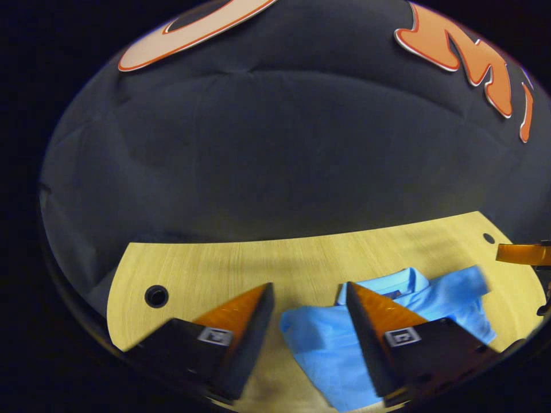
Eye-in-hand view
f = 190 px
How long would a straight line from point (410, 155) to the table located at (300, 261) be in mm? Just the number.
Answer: 275
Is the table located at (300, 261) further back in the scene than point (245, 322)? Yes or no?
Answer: yes
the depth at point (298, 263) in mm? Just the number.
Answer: 306
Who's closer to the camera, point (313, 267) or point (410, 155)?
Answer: point (410, 155)
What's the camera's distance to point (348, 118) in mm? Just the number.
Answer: 185
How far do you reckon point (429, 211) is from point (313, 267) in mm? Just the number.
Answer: 309
